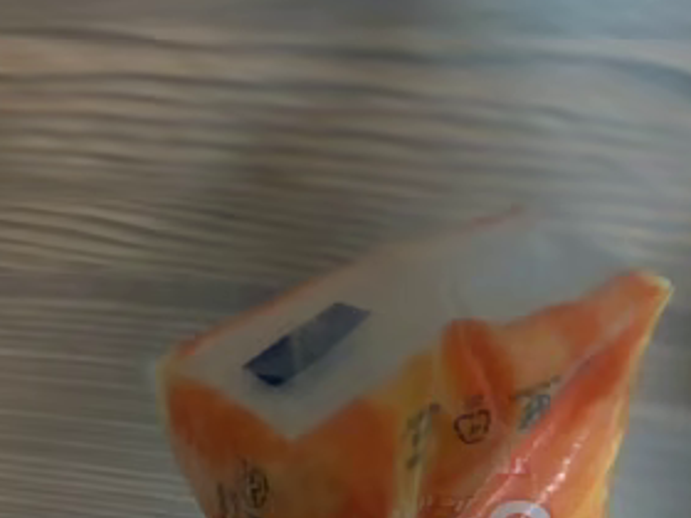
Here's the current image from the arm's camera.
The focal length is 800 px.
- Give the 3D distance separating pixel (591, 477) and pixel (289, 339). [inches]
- 1.8 inches
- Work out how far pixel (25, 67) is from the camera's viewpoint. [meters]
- 0.232 meters
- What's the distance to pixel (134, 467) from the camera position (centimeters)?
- 25.9 centimeters
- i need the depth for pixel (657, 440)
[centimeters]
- 23.9 centimeters
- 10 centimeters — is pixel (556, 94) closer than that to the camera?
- No
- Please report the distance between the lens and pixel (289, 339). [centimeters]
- 7.7 centimeters
